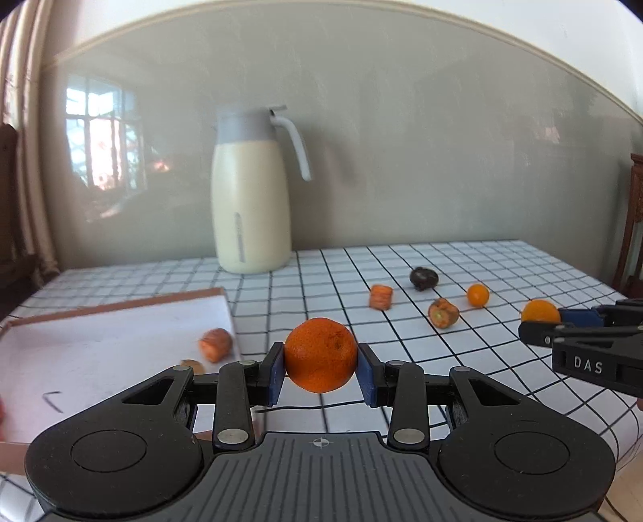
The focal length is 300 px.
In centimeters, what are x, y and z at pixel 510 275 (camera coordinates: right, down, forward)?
(33.9, -0.4, 46.8)

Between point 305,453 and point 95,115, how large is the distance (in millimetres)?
764

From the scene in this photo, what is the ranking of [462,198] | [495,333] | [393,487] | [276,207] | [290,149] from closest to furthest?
[393,487], [495,333], [276,207], [290,149], [462,198]

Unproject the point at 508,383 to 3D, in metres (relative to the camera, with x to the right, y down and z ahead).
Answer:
(0.176, 0.101, 0.233)

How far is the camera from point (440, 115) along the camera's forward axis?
562mm

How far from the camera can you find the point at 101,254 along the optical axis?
0.578 metres

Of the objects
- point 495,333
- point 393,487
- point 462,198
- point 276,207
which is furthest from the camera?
point 462,198

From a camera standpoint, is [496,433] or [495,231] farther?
[495,231]

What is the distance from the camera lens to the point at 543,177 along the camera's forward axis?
64.1 cm

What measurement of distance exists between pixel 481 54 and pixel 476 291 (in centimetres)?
60.8

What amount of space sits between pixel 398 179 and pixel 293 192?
22.4cm

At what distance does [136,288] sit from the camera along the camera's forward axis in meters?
0.445

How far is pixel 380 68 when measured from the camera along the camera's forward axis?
0.512 meters

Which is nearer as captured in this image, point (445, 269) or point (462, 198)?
point (445, 269)

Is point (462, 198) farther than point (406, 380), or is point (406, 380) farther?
point (462, 198)

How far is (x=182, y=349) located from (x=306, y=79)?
535mm

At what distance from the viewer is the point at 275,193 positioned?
1.536ft

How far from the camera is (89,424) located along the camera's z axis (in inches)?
2.04

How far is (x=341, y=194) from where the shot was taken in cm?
60.7

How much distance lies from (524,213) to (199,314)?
805 mm

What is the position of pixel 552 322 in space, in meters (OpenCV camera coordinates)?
(0.164, 0.032, 0.166)

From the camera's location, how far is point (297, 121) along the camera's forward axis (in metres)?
0.541

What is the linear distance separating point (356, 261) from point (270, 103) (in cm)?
35.6
